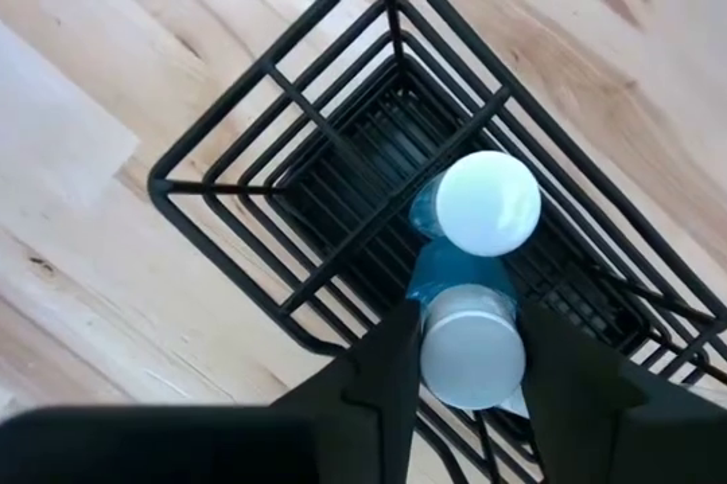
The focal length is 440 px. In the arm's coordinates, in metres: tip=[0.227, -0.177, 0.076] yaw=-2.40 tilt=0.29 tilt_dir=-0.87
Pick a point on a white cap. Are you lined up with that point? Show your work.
White cap: at (488, 194)
Going straight down, the gripper lands at: (468, 317)
Offset right in the image ≈ 0.002 m
Offset up in the image ≈ 0.030 m
Image right, in the arm's axes = (cos(yaw), sin(yaw)) = (cos(-2.40), sin(-2.40)) = (-0.737, -0.675)
Image up, in the arm's axes = (-sin(yaw), cos(yaw)) = (0.675, -0.737)
Move = offset right × image right + offset up × image up = 0.002 × (-0.737, -0.675) + 0.030 × (0.675, -0.737) = (0.019, -0.023) m
New position = tip + move = (0.227, -0.177) + (0.019, -0.023) = (0.246, -0.200) m
Length of the move = √(0.019² + (-0.023)²) = 0.030 m
Lined up (within 0.02 m)? 0.030 ≥ 0.02, so no
